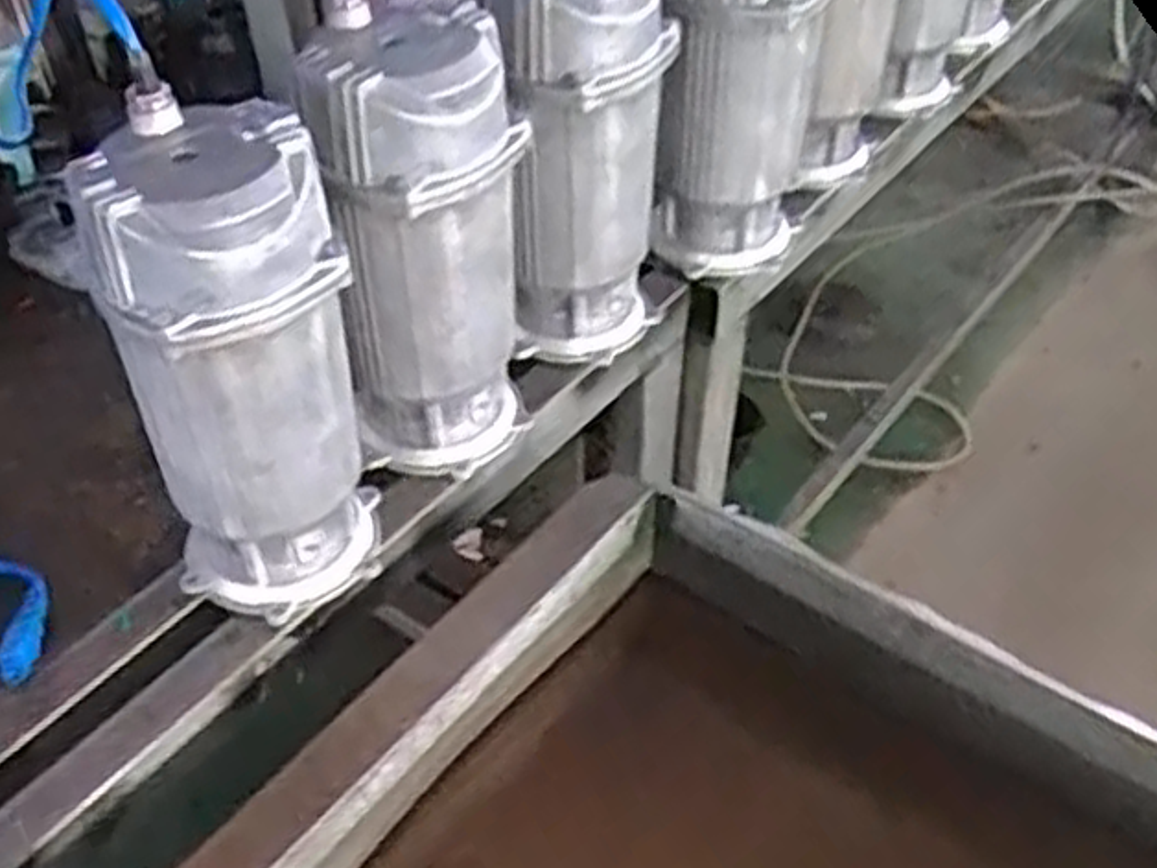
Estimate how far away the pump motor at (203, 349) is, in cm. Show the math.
Endpoints: (145, 80), (308, 608)
Real span ≈ 32.4 cm
Apparent span = √((308 − 145)² + (608 − 80)²) = 553 px
Focal length ≈ 1250 px
Depth = focal length × real span / apparent span = 1250 × 32.4 / 553 = 73.2 cm
